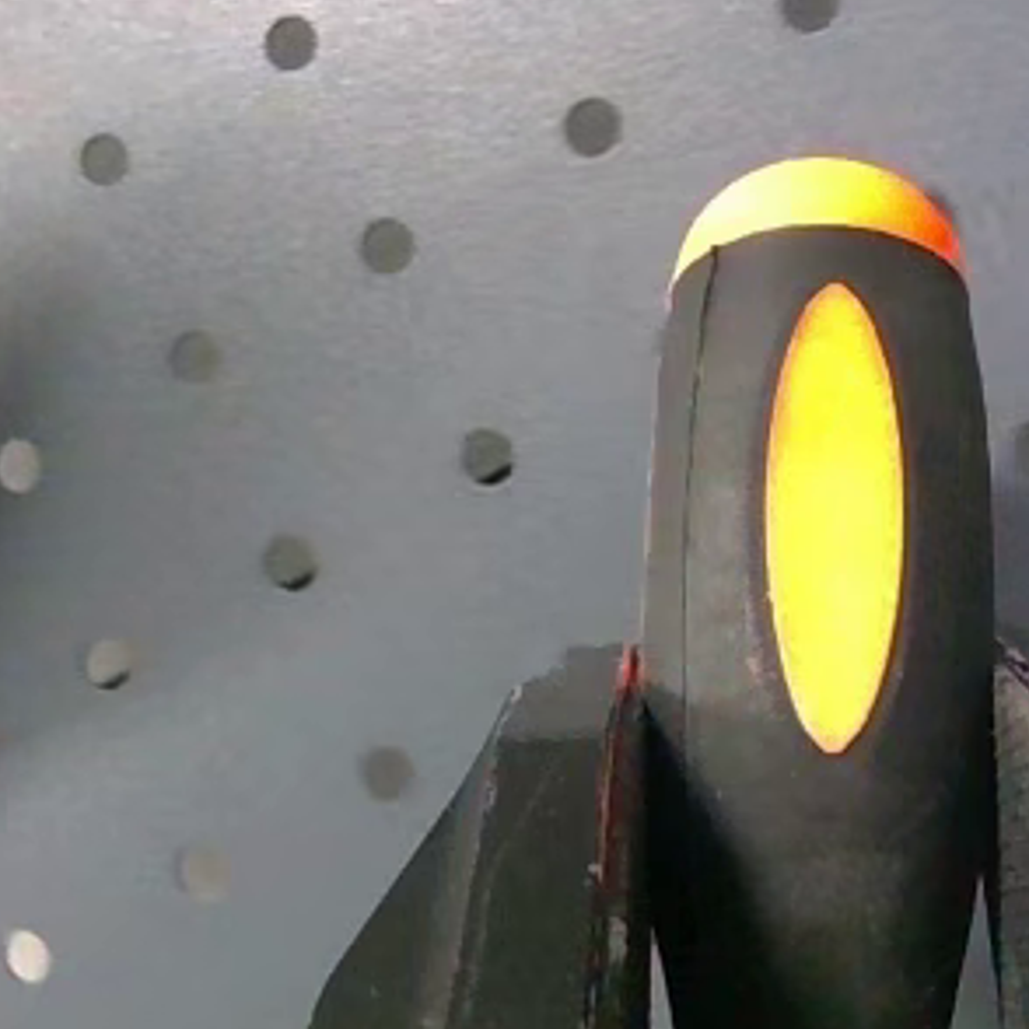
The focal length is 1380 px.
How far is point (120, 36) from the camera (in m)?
0.164
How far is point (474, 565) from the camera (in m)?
0.156
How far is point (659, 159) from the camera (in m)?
0.150
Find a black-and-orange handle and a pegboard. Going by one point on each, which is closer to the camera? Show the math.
Black-and-orange handle: at (813, 638), depth ≈ 8.5 cm
Pegboard: at (138, 152), depth ≈ 16.4 cm
Compare the depths: 8.5 < 16.4
Closer to the camera: black-and-orange handle
